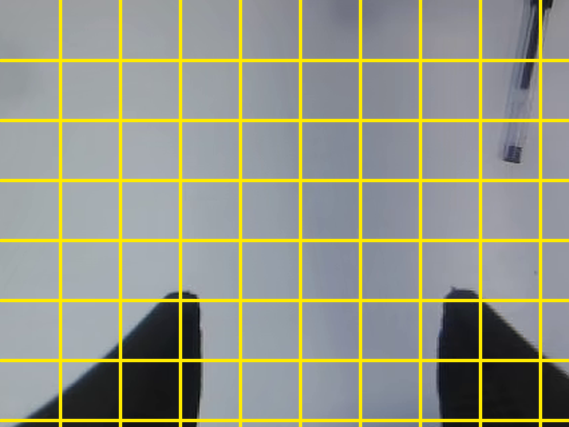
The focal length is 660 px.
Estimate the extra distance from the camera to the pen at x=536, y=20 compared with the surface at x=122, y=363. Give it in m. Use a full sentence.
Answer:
The camera's distance to the pen at x=536, y=20 is greater than its distance to the surface at x=122, y=363 by 0.248 m.
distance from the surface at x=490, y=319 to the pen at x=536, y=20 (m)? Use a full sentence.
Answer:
A straight line from the surface at x=490, y=319 to the pen at x=536, y=20 would be 0.284 m long.
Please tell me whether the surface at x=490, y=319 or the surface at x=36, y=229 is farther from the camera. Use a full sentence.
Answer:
Comparing the surface at x=36, y=229 and the surface at x=490, y=319, the more distant object is the surface at x=36, y=229.
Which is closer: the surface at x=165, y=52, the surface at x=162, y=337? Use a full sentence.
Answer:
Comparing the surface at x=165, y=52 and the surface at x=162, y=337, the smaller distance from the camera belongs to the surface at x=162, y=337.
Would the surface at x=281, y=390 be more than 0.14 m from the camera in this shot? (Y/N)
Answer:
Y
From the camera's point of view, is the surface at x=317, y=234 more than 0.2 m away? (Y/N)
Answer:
Y
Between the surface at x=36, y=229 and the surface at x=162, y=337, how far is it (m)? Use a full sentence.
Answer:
The distance separating the surface at x=162, y=337 and the surface at x=36, y=229 is roughly 0.251 m.
